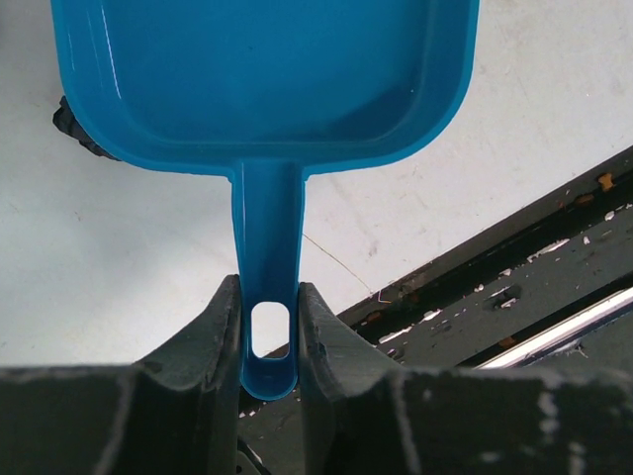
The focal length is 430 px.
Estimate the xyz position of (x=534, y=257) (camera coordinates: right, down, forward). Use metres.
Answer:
(0.121, 0.011, 0.248)

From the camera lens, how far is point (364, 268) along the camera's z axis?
0.236 metres

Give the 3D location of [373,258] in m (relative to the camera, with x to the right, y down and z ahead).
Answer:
(0.030, 0.012, 0.236)

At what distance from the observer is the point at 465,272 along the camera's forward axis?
24.9cm

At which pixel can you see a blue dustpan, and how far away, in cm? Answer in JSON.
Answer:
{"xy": [264, 79], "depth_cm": 13.0}

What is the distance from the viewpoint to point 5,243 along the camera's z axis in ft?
0.666

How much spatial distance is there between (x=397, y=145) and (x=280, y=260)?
47 millimetres

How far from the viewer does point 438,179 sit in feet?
0.751

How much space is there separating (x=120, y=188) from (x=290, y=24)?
12.5 cm

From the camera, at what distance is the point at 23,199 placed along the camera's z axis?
19.9cm

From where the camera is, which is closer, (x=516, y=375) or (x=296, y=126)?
(x=516, y=375)

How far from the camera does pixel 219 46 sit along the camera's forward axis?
126mm

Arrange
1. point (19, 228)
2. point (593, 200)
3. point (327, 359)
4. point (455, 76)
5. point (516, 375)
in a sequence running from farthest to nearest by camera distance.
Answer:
point (593, 200)
point (19, 228)
point (455, 76)
point (327, 359)
point (516, 375)

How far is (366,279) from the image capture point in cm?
23.8

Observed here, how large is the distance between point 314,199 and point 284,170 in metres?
0.103

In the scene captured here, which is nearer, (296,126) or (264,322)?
(296,126)

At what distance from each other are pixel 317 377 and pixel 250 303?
5.5cm

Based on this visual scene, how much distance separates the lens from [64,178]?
199 mm
